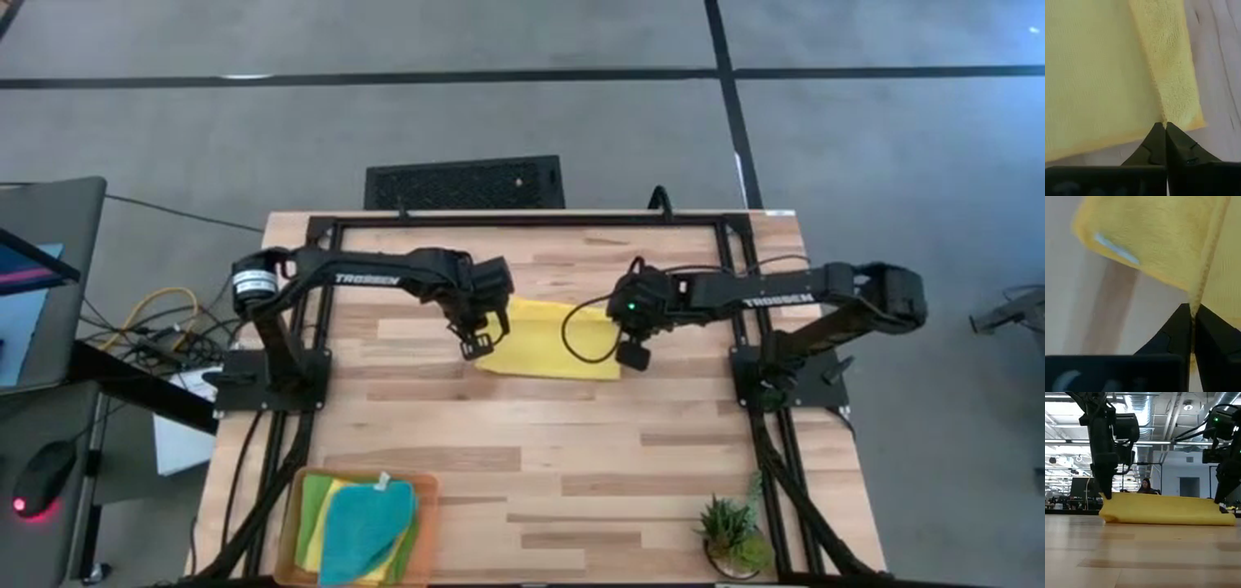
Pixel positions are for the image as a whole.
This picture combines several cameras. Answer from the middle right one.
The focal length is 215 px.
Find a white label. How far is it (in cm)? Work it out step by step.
Pixel: (1115, 249)
Endpoints: (1094, 235), (1139, 262)
Size in the image = √((1139 − 1094)² + (262 − 235)²) = 52 px
Physical size ≈ 3.6 cm
Distance = focal length × physical size ÷ size in the image = 215 × 3.6 ÷ 52 = 14.9 cm
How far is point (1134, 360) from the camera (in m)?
0.035
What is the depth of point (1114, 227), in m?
0.148
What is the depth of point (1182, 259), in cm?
15.1
